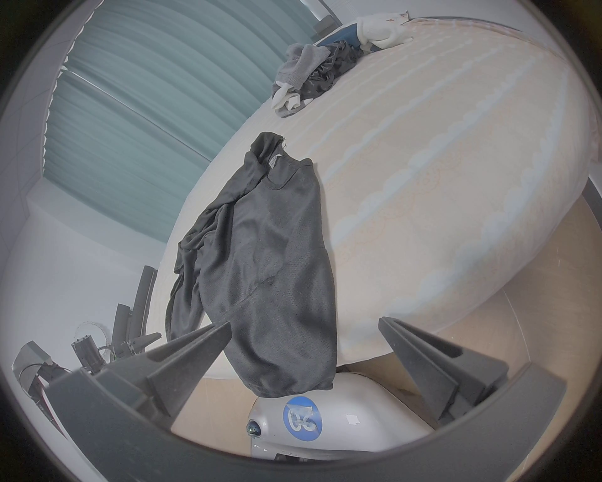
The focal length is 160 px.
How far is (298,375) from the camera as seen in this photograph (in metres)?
0.12

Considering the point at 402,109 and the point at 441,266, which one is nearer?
the point at 441,266

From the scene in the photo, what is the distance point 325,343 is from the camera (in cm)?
11.1

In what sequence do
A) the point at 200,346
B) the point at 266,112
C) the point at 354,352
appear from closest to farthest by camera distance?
the point at 200,346 → the point at 354,352 → the point at 266,112

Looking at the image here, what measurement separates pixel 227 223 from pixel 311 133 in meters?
0.22

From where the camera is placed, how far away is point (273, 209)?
0.671 feet

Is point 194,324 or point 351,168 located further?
point 194,324

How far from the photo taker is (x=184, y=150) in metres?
1.31

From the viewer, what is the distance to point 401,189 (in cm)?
11.4

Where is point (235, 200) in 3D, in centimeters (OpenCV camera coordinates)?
(-13.1, -8.2, 31.1)

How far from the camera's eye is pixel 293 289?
0.13 metres

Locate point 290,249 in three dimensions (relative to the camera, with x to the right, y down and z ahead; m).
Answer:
(-0.010, 0.007, 0.151)

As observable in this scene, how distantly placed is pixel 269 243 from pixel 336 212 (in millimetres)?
79

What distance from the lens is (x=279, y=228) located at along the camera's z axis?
175 mm

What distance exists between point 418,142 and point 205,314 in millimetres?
356

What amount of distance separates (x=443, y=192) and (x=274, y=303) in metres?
0.16

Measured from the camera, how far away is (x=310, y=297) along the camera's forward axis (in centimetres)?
12.4

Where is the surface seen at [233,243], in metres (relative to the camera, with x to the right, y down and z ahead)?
(-0.109, 0.003, 0.253)

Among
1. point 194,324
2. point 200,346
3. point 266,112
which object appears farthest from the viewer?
point 266,112

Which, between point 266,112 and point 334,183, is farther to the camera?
point 266,112

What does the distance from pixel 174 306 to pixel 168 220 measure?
220.1 cm

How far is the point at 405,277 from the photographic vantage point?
94 mm

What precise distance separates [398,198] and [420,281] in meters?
0.06
